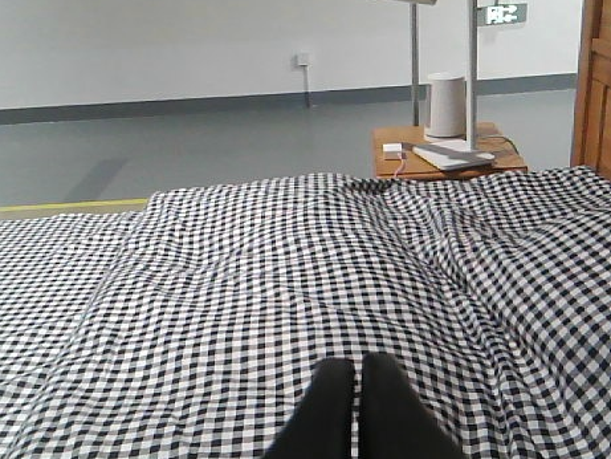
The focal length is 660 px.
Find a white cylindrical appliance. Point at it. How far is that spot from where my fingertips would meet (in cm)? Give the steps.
Where the fingertips would meet: pixel (357, 409), depth ≈ 12.0 cm
White cylindrical appliance: pixel (444, 94), depth ≈ 188.7 cm
Forward = object depth - fingertip depth = 188.7 - 12.0 = 176.7 cm
Right of the fingertips ≈ 25.2 cm
Down from the fingertips ≈ -46.3 cm
Distance = √(forward² + right² + down²) = √(176.7² + 25.2² + (-46.3)²) = 184.4 cm
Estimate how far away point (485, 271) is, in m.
0.992
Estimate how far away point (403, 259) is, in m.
1.073
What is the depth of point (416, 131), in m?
2.040
